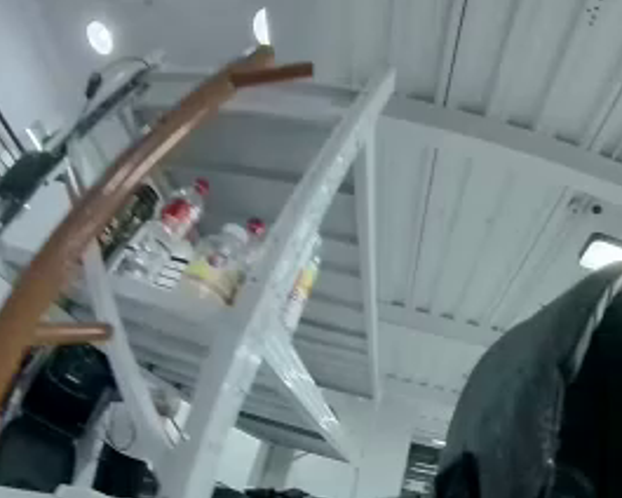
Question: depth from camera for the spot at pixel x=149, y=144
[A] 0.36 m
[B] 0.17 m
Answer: A

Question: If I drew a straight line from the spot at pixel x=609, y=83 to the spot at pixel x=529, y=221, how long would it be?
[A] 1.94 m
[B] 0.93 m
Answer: B

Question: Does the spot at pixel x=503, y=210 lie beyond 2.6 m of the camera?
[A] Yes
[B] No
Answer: B

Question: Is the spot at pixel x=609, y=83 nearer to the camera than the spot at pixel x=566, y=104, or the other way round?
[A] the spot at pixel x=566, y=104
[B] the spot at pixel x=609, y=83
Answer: B

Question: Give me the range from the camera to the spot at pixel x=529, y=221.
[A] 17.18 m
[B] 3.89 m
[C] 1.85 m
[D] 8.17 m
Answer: C

